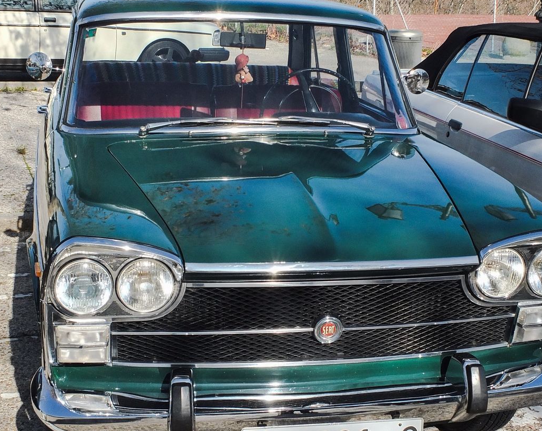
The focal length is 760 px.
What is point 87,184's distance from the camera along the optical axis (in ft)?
9.33

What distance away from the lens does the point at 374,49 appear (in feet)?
13.5

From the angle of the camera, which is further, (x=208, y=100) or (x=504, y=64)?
(x=504, y=64)

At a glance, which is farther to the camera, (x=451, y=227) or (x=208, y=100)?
(x=208, y=100)

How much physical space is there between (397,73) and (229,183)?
1.51 metres

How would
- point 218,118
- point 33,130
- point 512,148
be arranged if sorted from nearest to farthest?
1. point 218,118
2. point 512,148
3. point 33,130

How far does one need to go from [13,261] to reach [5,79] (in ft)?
25.6

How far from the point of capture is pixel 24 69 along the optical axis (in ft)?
39.7

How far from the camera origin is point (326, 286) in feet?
8.14

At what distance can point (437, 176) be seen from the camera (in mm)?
3137

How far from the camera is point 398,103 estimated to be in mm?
3881

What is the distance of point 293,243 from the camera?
249 centimetres

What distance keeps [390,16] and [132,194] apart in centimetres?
1866

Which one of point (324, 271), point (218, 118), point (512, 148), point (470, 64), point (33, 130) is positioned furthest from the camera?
point (33, 130)

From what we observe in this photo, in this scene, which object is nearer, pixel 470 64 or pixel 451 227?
pixel 451 227

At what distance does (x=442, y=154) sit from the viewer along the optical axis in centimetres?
348

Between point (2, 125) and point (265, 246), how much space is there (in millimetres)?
7260

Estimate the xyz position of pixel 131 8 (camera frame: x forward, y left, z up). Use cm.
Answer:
(382, 69, 103)

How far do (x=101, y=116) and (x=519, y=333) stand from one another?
82.5 inches

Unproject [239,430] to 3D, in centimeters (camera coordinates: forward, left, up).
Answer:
(247, 10, -70)

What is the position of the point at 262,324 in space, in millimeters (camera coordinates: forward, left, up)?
(2500, 27, -358)

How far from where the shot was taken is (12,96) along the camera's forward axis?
35.1 ft

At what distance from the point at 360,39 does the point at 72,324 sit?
7.92 ft
